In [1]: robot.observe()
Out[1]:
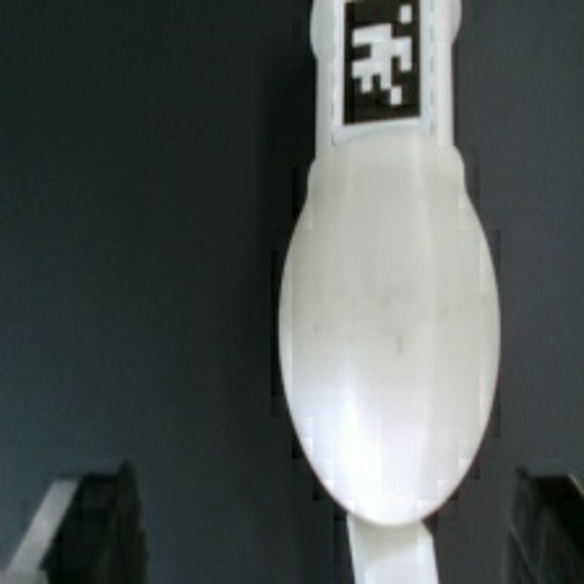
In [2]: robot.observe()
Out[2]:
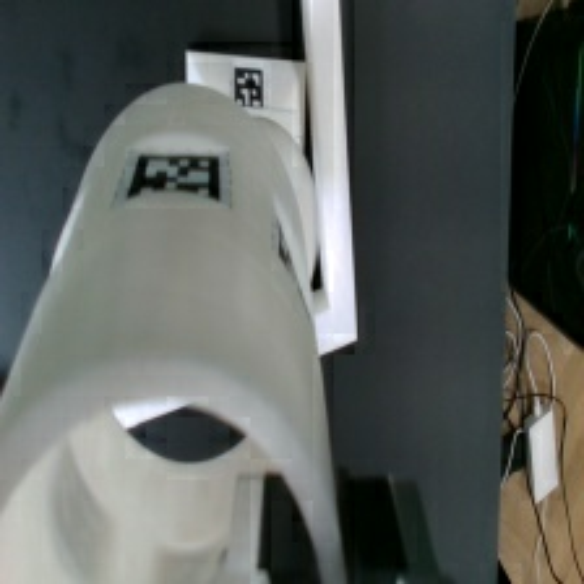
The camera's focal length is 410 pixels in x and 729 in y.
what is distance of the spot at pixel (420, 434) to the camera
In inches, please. About 15.2in.
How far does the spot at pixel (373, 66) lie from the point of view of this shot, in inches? About 12.7in.
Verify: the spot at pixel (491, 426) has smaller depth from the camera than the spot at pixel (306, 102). No.
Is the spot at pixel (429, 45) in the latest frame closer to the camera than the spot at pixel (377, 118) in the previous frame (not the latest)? No.
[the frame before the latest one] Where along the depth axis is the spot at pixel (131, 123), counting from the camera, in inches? About 5.8in.
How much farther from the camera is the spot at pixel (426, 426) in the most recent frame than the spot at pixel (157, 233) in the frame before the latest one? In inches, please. 9.3in.
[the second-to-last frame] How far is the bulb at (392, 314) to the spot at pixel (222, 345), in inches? About 2.9in.
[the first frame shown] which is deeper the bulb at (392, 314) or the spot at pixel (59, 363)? The spot at pixel (59, 363).
